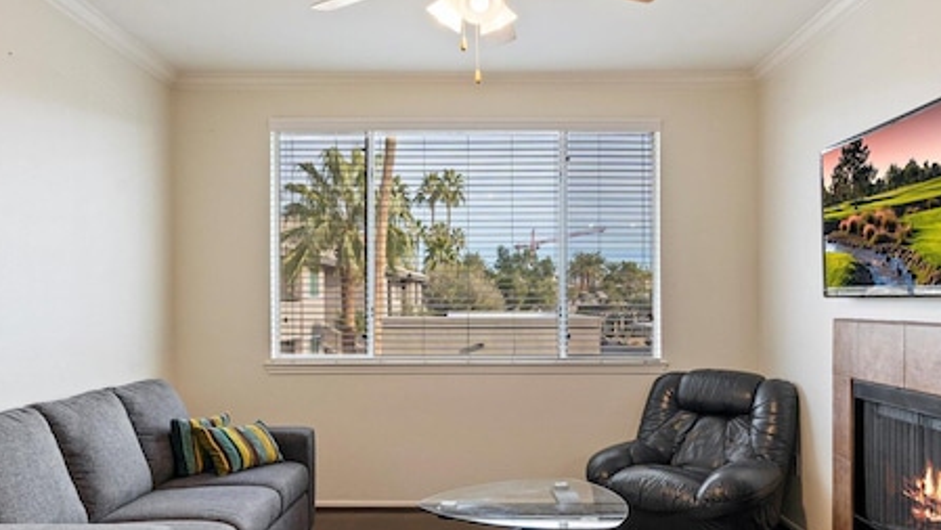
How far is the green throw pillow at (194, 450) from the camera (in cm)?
380.9
